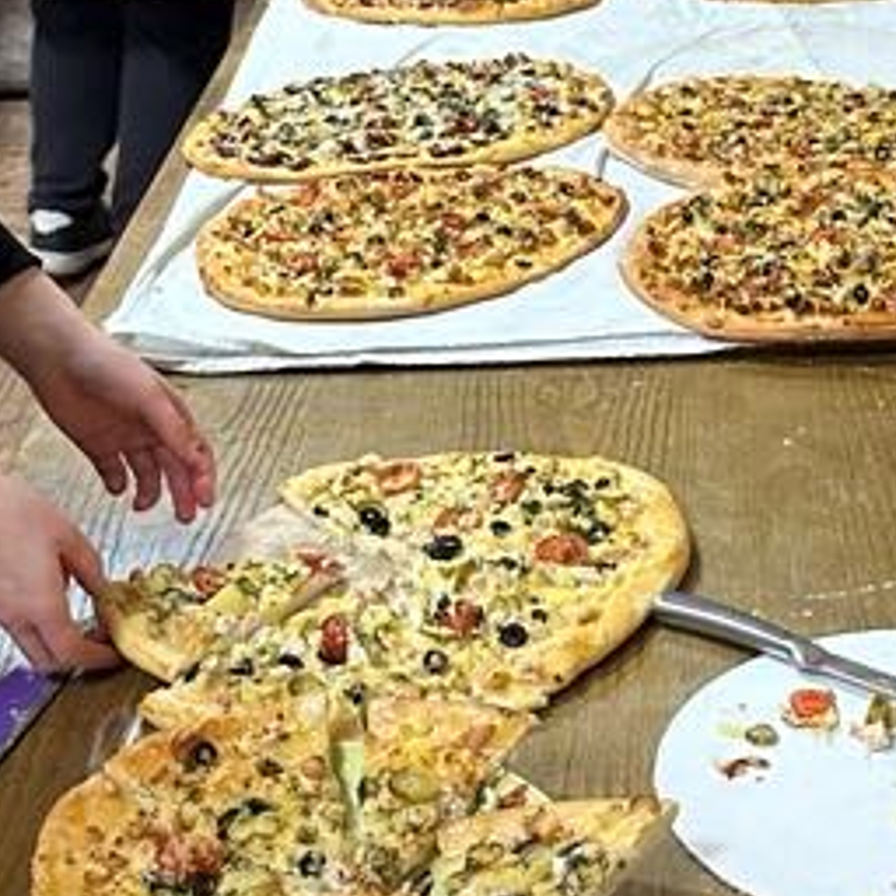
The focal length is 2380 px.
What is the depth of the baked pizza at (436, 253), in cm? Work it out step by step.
Edges: (192, 261), (623, 226)
Real size ~ 36.6 cm
Size in pixels = sqrt((623 - 192)**2 + (261 - 226)**2) = 432 px
Depth = focal length * real size / size in pixels = 2380 * 36.6 / 432 = 201.6 cm
